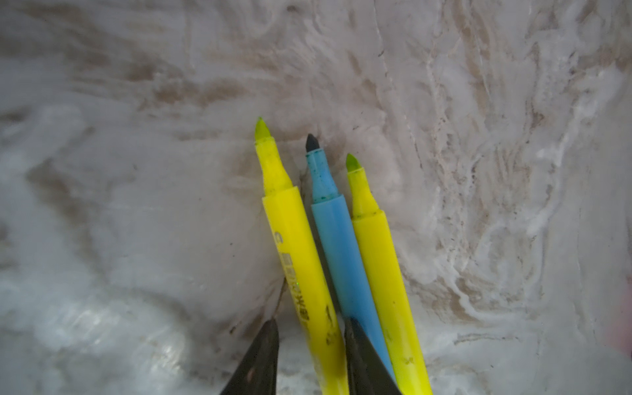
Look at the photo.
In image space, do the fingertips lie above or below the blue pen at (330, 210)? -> below
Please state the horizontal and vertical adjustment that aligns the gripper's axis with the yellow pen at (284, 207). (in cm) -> 1.0 to the left, then 4.9 up
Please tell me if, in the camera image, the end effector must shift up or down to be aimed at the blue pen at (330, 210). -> up
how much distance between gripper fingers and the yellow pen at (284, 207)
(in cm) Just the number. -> 5.2
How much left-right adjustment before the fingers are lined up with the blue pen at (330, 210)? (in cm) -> 0.8 to the right
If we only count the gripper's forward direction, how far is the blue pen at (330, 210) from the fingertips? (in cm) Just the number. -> 1.9
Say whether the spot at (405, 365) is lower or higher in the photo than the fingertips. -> lower
